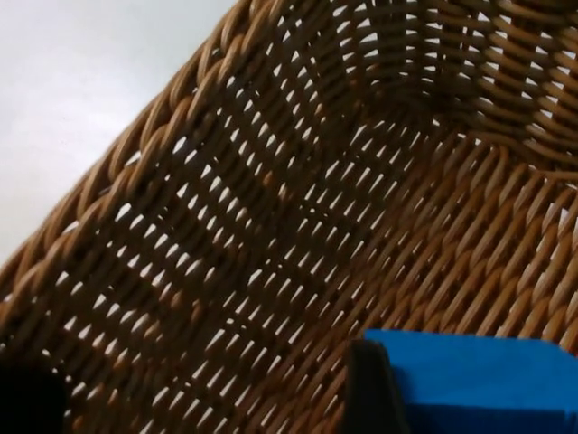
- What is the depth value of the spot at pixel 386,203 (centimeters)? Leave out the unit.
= 22.1
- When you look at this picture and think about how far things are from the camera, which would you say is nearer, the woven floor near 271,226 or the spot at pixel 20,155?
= woven floor near 271,226
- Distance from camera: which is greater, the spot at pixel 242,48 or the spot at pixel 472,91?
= spot at pixel 472,91
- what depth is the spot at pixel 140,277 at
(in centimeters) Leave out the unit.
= 17.3
